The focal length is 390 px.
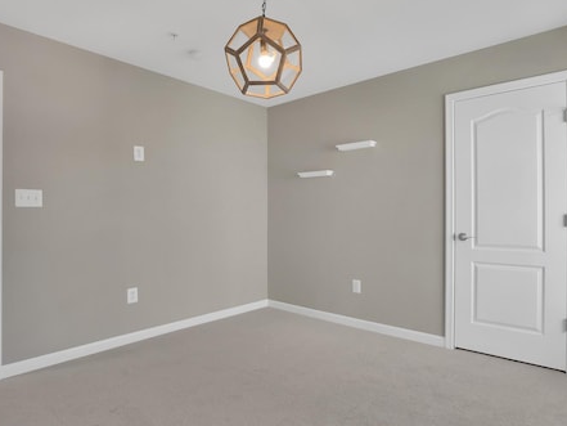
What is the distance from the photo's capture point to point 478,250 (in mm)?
3165

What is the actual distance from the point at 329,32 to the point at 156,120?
1.83m

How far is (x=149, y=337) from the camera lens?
364 centimetres

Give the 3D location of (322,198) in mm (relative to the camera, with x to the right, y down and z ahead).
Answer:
(426, -155, 4276)

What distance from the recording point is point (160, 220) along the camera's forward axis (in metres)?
3.78

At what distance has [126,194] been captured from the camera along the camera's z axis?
353 cm

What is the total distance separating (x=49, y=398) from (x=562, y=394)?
3.24 m

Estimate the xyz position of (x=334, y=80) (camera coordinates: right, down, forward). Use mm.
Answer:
(518, -1328, 3914)

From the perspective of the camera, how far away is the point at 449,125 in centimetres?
331

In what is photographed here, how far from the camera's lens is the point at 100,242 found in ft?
11.0

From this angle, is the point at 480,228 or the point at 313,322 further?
the point at 313,322

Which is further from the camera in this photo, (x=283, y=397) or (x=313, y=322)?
(x=313, y=322)

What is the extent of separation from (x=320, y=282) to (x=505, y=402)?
218 cm

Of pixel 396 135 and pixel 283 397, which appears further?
pixel 396 135

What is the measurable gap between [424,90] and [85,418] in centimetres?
351

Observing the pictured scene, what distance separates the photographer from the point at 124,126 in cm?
350

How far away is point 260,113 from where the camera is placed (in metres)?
4.80

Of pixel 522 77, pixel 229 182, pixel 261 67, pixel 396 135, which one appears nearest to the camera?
pixel 261 67

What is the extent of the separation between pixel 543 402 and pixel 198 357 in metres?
2.42

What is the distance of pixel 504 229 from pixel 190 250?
289 centimetres

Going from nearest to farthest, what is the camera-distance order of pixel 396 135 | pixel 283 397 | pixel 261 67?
pixel 261 67
pixel 283 397
pixel 396 135

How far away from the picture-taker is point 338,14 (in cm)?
263

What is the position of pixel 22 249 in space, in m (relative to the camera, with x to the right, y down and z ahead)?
(-1.90, 0.26, 2.90)
